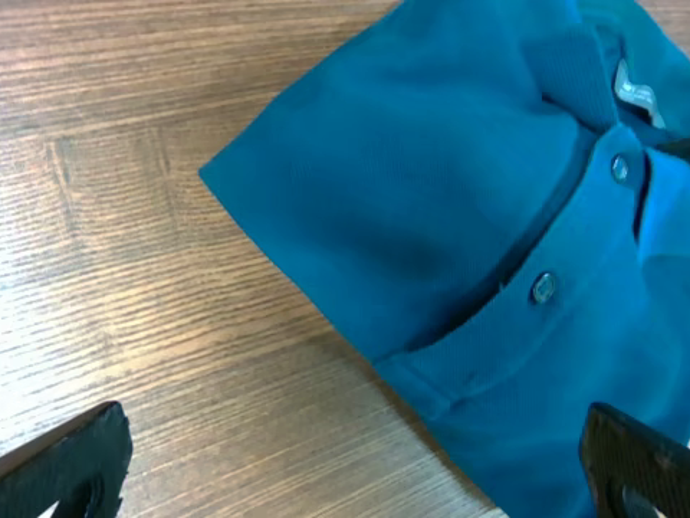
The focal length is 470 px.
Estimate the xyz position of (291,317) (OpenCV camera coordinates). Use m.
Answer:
(-0.024, 0.026, 0.209)

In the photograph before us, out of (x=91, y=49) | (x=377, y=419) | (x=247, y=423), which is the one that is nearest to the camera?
(x=91, y=49)

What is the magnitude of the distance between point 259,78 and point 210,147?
0.038 meters

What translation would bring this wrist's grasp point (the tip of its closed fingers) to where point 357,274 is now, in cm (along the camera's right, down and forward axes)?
(0.3, -2.8, 9.4)

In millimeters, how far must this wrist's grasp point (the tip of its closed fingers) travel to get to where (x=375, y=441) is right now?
142

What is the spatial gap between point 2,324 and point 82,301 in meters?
0.026

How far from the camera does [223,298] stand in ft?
0.651

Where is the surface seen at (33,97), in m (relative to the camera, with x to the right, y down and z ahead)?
(-0.114, -0.059, 0.173)

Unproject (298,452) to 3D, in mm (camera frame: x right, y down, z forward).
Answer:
(-21, 88, 211)

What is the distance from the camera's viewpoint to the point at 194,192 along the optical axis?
0.194 m

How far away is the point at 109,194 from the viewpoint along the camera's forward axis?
0.598 ft

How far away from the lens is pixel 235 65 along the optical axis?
19.9cm

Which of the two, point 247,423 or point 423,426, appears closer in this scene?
point 247,423

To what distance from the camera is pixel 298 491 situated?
21.1cm

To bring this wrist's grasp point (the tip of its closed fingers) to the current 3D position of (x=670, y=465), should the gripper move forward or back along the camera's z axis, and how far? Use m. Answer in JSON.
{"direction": "back", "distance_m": 0.028}

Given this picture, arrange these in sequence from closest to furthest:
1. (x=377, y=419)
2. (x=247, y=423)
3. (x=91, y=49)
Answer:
(x=91, y=49) → (x=247, y=423) → (x=377, y=419)

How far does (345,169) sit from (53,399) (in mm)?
139

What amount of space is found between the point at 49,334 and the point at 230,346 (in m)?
0.066

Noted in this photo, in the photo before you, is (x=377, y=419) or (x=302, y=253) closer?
(x=302, y=253)

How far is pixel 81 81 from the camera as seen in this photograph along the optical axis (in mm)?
178

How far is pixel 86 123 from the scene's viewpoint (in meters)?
0.179

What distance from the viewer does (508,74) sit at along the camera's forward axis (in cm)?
20.6

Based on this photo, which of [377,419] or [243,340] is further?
[377,419]

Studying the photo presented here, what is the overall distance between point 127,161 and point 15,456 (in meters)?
0.137

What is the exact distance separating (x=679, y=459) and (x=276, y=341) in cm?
16.1

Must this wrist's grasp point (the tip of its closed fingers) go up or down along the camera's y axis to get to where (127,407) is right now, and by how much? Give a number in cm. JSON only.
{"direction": "down", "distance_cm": 2.5}

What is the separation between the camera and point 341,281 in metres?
0.189
